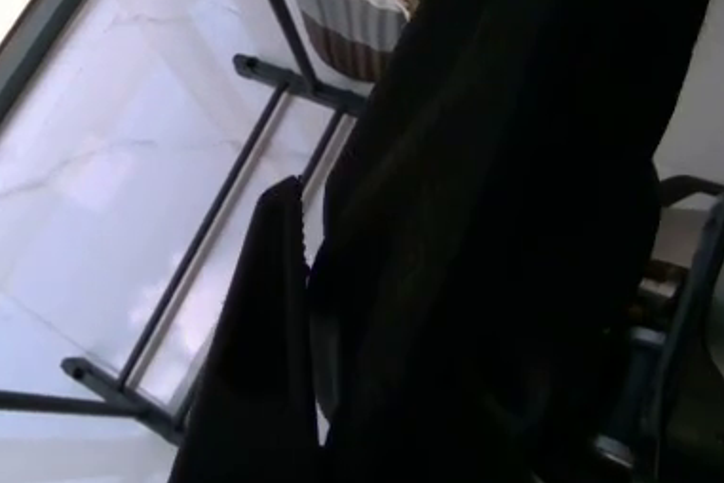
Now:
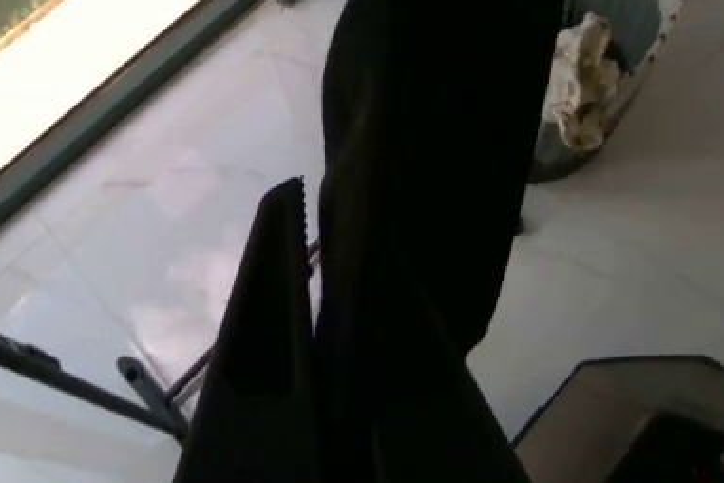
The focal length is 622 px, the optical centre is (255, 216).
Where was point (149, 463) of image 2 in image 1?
[129, 454]
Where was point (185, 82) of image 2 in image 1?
[54, 71]
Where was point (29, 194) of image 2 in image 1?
out of view
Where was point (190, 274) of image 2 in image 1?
[112, 259]
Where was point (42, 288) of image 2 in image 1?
out of view
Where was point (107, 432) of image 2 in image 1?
[74, 436]
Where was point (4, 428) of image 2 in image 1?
out of view
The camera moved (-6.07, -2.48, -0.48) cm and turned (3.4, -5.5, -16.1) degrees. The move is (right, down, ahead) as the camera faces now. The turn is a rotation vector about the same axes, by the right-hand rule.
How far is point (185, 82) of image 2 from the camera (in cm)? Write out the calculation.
Match in image 1: (54, 71)
Lens distortion: small
Corrected for the turn = (54, 71) rotated by (-3.4, 5.5, 16.1) degrees = (161, 72)
Disparity in x = 161 − 185 = -24 px
Pixels from centre = 161 − 255 = -94 px
Depth = (focal length × move right − pixels from centre × move ahead) ÷ disparity = (622 × (-6.07) − (-94) × (-0.48)) ÷ (-24) = (-3775.54 − 45.12) ÷ (-24) = -3820.66 ÷ (-24) = 159.2 cm
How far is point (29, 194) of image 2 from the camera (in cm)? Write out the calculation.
Match in image 1: out of view, so can't triangulate
Depth ≈ 153.1 cm
